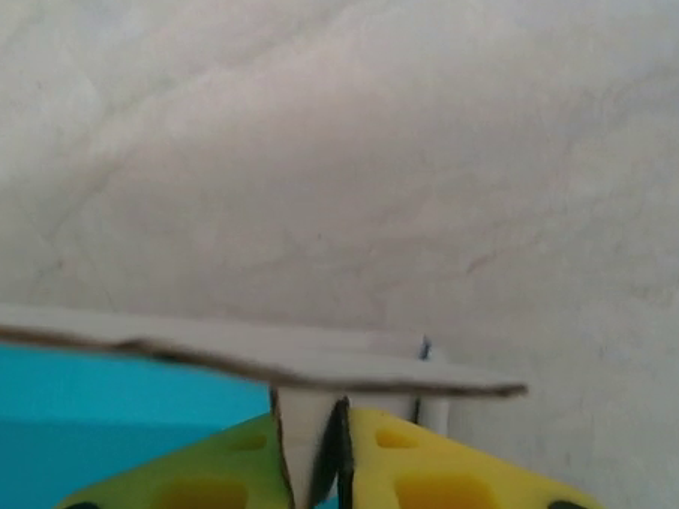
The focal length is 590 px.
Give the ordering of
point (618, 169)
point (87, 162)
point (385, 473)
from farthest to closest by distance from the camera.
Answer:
point (87, 162) > point (618, 169) > point (385, 473)

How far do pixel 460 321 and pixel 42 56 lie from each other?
27.1 centimetres

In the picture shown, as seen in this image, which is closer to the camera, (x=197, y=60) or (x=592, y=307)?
(x=592, y=307)

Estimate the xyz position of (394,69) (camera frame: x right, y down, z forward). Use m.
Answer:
(0.023, -0.076, 0.238)

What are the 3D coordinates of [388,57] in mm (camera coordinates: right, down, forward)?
(20, -82, 242)

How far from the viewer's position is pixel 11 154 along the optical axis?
0.941 feet

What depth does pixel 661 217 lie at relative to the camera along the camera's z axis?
0.186 meters

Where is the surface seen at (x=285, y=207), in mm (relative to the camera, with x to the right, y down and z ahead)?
(-21, -18, 227)

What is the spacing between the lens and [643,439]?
16.4 centimetres

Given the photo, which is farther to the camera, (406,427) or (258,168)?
(258,168)

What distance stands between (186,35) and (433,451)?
263mm

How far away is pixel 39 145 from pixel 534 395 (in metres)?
0.251

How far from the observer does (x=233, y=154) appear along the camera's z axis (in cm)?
24.5

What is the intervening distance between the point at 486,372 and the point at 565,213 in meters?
0.059

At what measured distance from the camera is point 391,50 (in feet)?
0.796

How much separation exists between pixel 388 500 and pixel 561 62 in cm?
19.6

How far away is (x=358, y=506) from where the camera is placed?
0.065 metres

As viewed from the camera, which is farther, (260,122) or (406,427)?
(260,122)

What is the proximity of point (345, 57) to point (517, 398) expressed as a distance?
0.154 meters

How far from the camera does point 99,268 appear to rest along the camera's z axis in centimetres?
24.2

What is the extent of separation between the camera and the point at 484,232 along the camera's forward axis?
0.656 feet

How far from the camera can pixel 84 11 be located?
318 mm

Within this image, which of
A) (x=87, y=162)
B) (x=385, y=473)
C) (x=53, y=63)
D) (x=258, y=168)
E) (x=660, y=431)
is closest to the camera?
(x=385, y=473)
